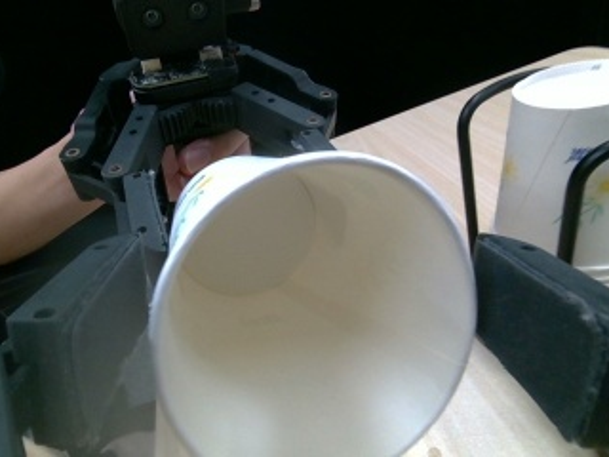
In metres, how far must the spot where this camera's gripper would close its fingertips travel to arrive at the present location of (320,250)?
0.03

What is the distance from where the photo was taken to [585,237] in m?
0.20

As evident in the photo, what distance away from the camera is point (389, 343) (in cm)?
10.9

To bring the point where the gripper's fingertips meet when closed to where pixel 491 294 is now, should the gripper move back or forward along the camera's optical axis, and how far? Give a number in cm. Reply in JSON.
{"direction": "back", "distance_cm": 2.8}

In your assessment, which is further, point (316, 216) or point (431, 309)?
point (316, 216)

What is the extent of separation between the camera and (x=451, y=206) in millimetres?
367

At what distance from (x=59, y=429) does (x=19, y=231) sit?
1.226 ft

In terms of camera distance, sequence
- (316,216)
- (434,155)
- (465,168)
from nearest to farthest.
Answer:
1. (316,216)
2. (465,168)
3. (434,155)

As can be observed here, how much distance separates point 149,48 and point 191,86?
0.084 ft

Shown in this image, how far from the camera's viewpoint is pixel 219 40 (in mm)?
187

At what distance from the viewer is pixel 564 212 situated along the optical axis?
0.18 m

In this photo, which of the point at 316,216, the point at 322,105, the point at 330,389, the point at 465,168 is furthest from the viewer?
the point at 465,168

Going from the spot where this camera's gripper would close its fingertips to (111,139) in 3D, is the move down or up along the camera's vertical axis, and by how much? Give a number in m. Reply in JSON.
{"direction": "up", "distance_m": 0.042}

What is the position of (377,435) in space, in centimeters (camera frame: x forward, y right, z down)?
(9.5, 1.6, 4.7)

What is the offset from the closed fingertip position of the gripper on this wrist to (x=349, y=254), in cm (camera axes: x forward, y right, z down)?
(1.3, 1.4, 0.1)

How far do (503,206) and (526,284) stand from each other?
0.535 ft

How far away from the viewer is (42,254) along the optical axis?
0.39 m

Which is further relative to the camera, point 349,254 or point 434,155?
point 434,155

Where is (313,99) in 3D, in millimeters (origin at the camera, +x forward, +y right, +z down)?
(176, 3, -55)

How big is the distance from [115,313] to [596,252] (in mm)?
211

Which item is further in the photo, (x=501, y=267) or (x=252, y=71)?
(x=252, y=71)

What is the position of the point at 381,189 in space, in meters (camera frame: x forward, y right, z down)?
(0.097, 0.017, -0.009)

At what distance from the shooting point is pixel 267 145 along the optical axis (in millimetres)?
176

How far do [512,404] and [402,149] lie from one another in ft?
1.03

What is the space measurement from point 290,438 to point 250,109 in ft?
0.42

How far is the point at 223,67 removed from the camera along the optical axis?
0.594 feet

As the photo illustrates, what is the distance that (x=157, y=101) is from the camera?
0.579ft
